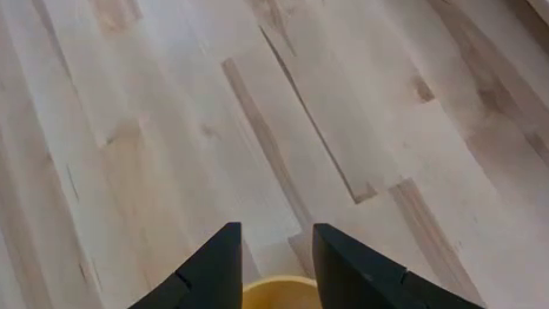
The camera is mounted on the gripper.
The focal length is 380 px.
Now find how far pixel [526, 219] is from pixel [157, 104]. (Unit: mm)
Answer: 294 millimetres
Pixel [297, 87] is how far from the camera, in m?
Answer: 0.31 metres
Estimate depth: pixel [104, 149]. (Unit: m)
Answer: 0.33 metres
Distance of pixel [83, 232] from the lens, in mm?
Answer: 320 millimetres
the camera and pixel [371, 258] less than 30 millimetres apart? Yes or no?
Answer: no
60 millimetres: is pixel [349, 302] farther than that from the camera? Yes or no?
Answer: yes
